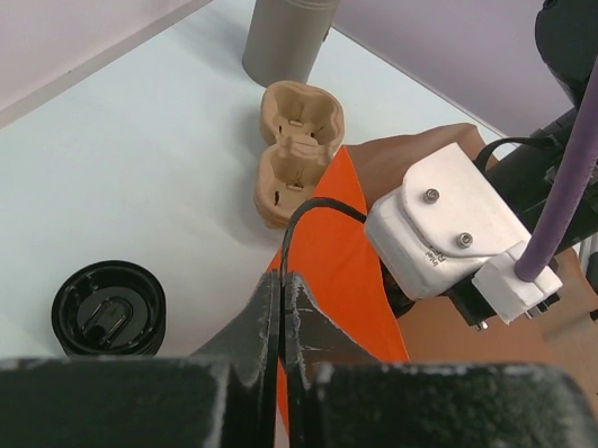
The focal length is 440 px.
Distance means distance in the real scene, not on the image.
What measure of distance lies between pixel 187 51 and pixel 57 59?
17.8cm

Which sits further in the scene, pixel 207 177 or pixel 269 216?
pixel 207 177

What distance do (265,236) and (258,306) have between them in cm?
41.0

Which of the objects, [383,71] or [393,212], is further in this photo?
[383,71]

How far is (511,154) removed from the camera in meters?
0.235

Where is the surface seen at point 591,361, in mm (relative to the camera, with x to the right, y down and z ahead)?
(172, 81, 259)

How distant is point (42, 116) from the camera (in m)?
0.513

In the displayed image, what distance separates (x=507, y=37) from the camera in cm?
73.3

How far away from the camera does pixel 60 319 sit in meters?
0.346

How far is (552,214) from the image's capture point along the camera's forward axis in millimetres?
124

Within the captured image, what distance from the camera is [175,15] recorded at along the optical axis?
2.251ft

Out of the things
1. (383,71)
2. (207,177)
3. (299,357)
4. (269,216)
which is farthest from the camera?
(383,71)

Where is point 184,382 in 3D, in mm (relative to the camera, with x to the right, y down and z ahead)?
(-9, 12, 33)

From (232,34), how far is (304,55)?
6.04 inches

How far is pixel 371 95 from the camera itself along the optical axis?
720 millimetres

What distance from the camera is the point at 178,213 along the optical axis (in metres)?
0.500

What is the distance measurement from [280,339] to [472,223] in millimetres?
98

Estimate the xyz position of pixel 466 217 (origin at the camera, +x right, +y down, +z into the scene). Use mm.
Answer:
(61, -2, 162)

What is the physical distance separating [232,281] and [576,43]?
0.386 metres

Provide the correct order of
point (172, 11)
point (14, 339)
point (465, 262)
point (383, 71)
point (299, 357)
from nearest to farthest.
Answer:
point (299, 357)
point (465, 262)
point (14, 339)
point (172, 11)
point (383, 71)

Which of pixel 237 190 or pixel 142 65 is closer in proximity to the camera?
pixel 237 190

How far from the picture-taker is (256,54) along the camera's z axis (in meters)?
0.628

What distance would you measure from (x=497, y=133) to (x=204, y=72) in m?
0.528
